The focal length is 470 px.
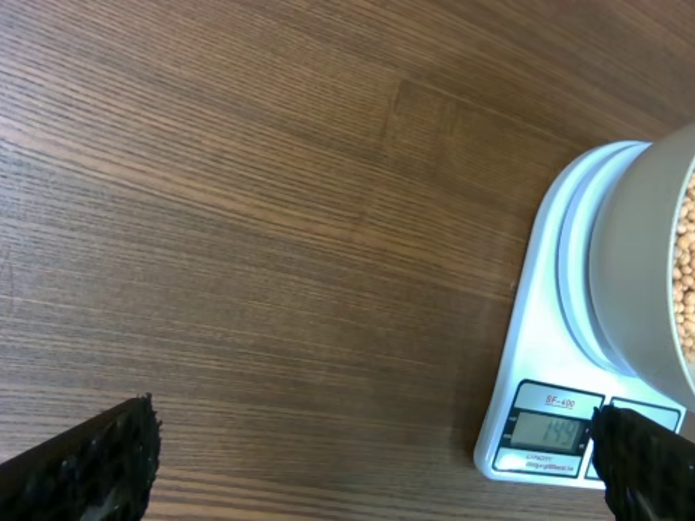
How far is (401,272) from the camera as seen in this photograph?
25.3 cm

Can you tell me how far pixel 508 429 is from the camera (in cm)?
25.4

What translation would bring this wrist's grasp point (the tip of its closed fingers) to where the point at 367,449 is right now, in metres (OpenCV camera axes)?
(0.003, 0.067, 0.155)

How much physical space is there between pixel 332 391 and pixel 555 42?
248 mm

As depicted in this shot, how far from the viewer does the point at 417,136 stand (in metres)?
0.255

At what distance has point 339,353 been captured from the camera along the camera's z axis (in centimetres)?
24.3

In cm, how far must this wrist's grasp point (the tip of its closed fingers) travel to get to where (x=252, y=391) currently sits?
14.9

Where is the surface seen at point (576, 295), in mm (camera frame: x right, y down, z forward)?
(125, 19, 245)

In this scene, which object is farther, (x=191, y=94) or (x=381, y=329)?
(x=381, y=329)

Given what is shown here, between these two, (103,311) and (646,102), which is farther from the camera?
(646,102)

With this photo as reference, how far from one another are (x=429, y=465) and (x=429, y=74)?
218 millimetres

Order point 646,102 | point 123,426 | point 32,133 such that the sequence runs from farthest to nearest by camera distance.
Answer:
point 646,102 > point 32,133 > point 123,426

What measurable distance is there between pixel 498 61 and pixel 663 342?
7.05 inches

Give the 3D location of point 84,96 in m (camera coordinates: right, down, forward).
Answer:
(-0.110, -0.070, 0.208)

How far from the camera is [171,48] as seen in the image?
21.7 centimetres

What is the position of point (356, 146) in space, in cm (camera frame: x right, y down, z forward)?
(0.5, -5.9, 24.4)

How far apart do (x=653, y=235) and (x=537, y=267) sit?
2.99 inches

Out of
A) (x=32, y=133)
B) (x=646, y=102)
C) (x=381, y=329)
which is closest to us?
(x=32, y=133)

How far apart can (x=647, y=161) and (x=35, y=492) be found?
0.794 ft

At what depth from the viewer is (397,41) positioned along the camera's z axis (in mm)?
250

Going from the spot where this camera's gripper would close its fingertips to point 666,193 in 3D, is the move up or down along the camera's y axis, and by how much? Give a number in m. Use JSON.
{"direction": "up", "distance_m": 0.062}

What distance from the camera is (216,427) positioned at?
227 millimetres

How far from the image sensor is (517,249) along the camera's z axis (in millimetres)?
275

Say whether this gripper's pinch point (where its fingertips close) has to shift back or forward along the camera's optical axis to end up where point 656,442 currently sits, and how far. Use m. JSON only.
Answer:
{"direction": "back", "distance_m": 0.020}

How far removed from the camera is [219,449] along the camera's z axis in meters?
0.227

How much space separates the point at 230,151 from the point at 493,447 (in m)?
0.208
